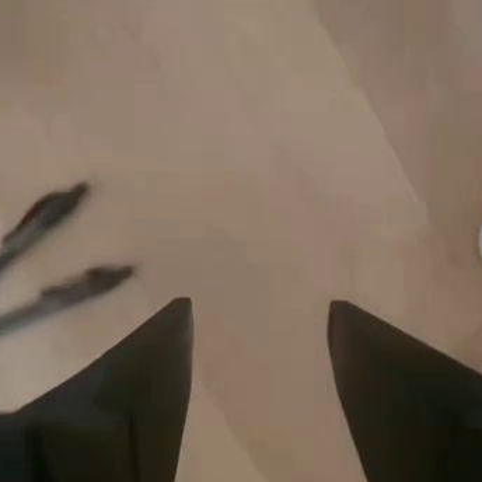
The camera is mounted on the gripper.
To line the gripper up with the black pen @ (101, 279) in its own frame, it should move 7.5 cm to the left and 4.1 cm down.
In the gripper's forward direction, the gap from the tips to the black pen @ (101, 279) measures 12.1 cm.
